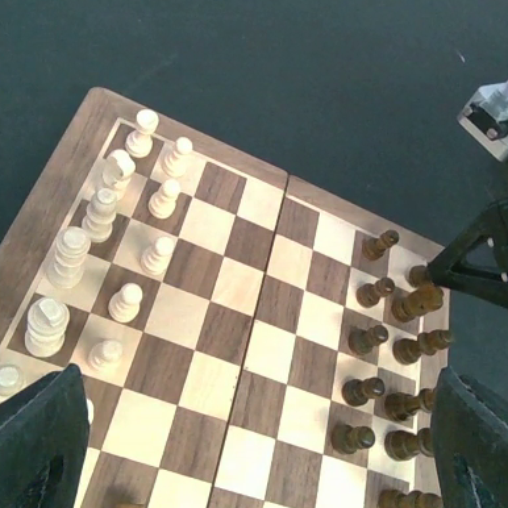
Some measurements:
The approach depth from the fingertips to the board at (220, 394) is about 13.9cm.
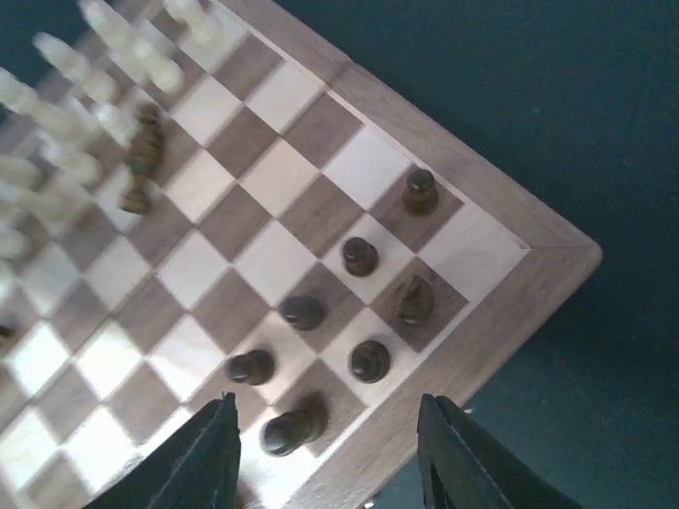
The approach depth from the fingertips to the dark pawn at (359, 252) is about 8.4cm.
